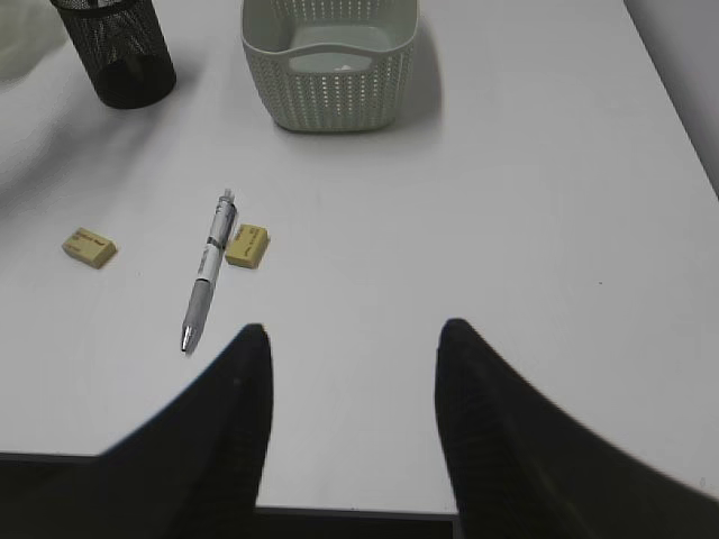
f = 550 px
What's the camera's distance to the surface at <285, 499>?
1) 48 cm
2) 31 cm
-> 2
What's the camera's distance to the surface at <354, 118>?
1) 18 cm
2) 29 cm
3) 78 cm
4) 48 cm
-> 4
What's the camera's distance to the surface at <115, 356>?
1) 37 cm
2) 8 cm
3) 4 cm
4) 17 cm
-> 1
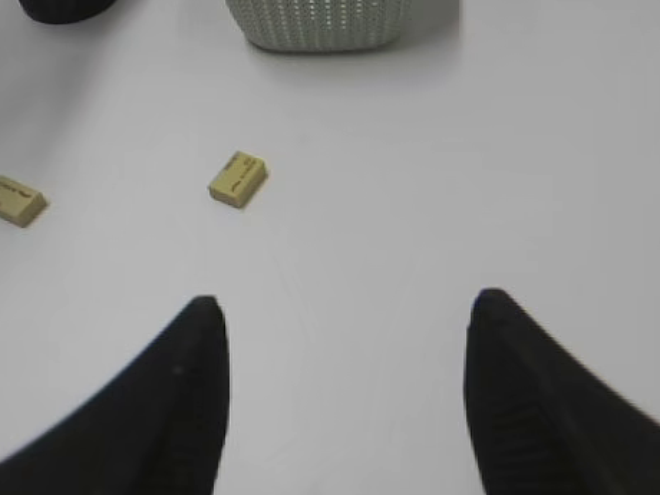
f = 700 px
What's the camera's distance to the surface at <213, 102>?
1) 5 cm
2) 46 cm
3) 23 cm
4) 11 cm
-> 2
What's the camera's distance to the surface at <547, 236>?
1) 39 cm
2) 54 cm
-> 1
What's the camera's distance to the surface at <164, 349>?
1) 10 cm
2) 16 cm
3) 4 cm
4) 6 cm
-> 1
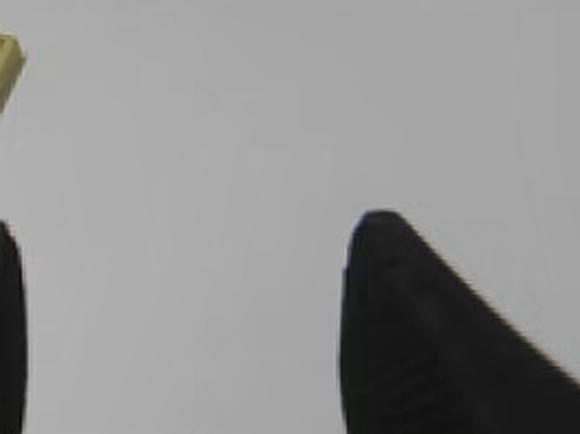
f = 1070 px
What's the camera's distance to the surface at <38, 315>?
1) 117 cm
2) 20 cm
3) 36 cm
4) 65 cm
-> 3
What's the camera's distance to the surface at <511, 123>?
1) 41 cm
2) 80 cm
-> 1
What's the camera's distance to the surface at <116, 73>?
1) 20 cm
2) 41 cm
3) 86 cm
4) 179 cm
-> 2
